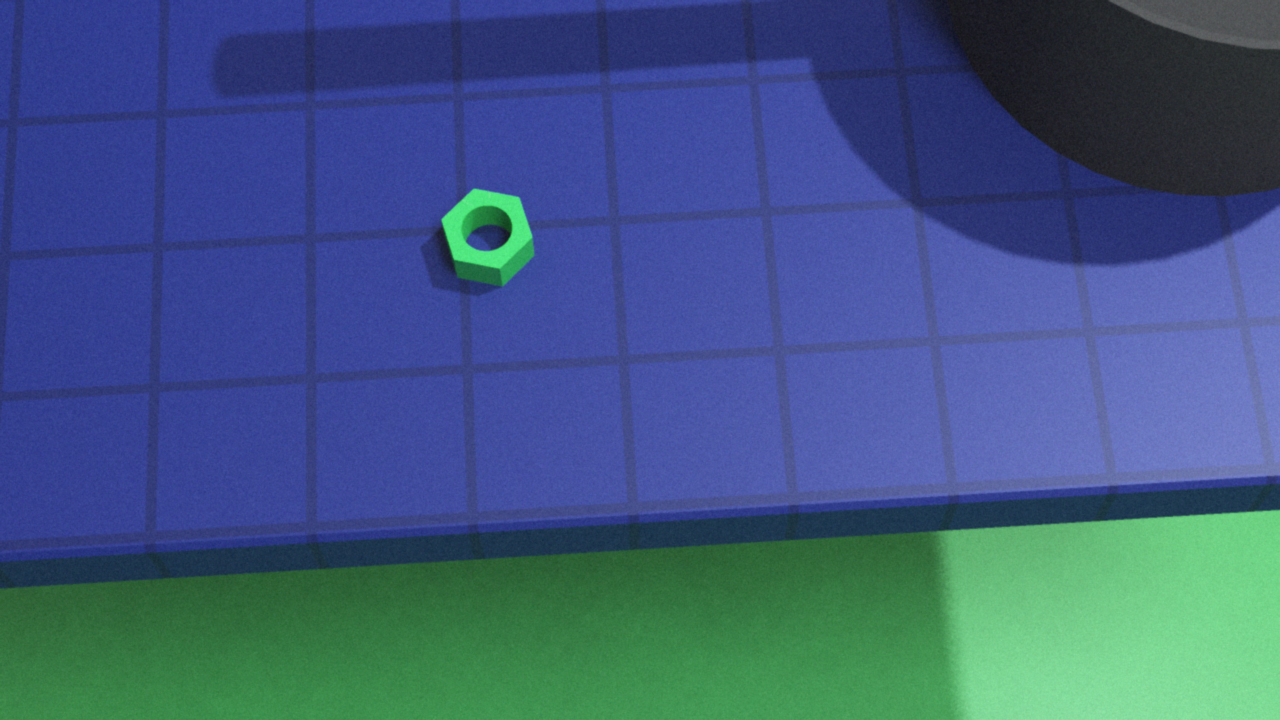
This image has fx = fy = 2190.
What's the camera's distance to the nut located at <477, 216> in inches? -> 27.7 in
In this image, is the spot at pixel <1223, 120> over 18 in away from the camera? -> Yes
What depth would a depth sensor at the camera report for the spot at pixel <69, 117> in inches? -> 28.6 in
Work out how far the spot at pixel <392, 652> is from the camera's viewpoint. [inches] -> 54.3 in
